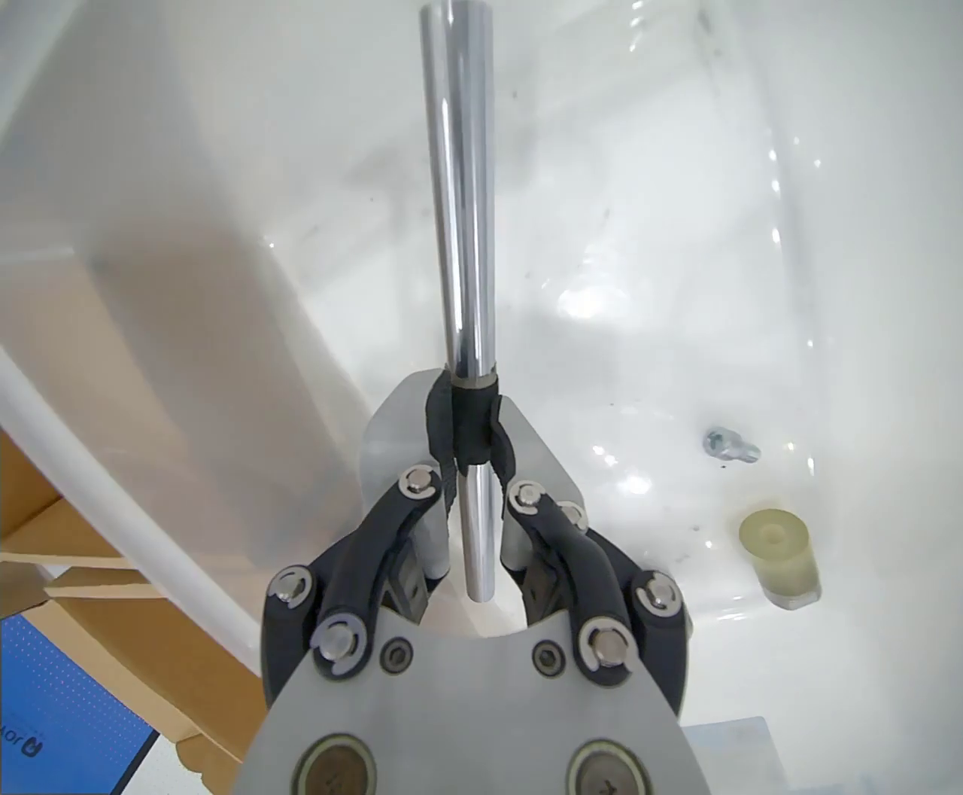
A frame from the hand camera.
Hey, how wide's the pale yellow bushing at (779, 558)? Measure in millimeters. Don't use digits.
twenty-six millimetres
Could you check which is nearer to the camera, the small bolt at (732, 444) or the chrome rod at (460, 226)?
the chrome rod
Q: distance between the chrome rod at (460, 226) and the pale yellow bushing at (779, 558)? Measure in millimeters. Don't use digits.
one hundred eighty-nine millimetres
